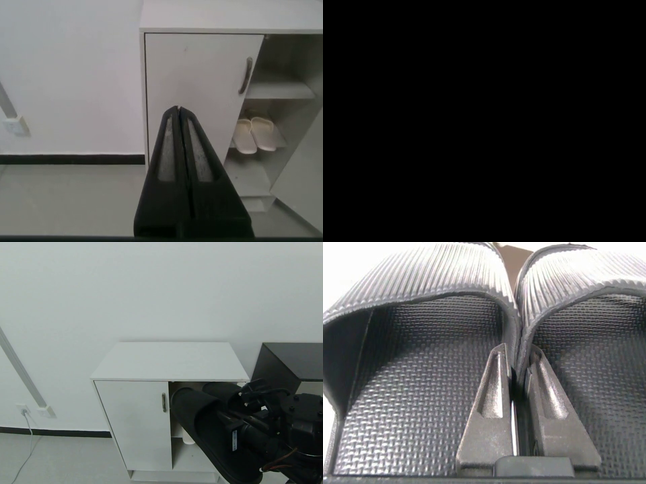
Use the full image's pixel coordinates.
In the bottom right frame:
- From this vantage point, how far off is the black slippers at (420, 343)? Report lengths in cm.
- The depth is 15 cm.
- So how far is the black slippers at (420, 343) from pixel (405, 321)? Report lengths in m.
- Looks like 0.02 m.
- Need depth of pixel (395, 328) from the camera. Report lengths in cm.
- I'd estimate 16 cm.
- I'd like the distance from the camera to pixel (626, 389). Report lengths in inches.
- Pixel (626, 389) sits about 5 in away.
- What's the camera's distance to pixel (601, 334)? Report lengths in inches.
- Roughly 6 in from the viewpoint.
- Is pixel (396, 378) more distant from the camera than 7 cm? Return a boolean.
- true
